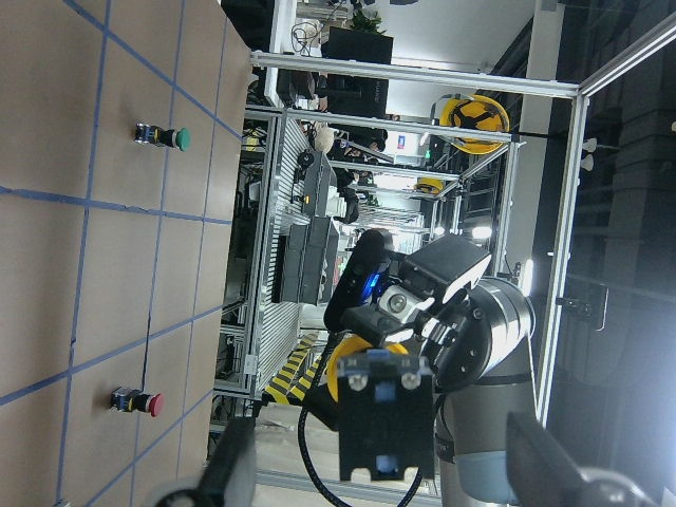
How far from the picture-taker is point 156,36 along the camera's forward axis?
74.8 centimetres

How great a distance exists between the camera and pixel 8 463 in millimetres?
551

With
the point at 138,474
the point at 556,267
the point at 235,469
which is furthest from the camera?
the point at 556,267

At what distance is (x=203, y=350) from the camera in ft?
3.653

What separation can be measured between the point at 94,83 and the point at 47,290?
0.868 feet

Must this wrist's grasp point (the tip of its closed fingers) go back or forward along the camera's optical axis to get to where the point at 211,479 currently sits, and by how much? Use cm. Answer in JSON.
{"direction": "back", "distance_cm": 4.7}

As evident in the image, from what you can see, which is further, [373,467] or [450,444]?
[450,444]

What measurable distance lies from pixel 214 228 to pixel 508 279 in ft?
2.609

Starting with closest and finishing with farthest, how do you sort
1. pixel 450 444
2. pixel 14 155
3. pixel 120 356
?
pixel 450 444
pixel 14 155
pixel 120 356

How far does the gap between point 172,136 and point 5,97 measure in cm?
32.4

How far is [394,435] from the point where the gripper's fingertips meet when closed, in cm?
8.3

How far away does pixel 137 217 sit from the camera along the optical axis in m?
0.763

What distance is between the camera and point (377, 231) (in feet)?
1.234

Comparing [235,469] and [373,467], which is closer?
[235,469]

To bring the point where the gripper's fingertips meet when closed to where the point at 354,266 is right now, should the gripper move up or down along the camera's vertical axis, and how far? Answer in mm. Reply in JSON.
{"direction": "up", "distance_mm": 48}

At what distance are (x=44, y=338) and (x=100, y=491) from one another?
320 millimetres

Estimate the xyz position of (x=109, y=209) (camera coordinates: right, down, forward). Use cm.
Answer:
(-32.6, -6.0, 68.3)

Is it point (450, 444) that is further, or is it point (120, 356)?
point (120, 356)

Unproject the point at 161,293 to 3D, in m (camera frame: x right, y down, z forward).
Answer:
(-0.324, 0.072, 0.871)

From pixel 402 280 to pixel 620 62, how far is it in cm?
105.8

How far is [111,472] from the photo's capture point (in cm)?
77.9

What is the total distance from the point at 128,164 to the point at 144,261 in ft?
0.548

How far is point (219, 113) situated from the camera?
1.030 m

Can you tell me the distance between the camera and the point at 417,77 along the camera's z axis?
1.243m

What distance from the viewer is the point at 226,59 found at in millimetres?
1033

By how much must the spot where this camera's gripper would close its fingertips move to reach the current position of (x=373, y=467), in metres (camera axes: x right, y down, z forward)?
(0.003, 0.046, 0.077)

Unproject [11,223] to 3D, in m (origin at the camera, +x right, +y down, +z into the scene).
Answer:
(-0.349, -0.031, 0.512)
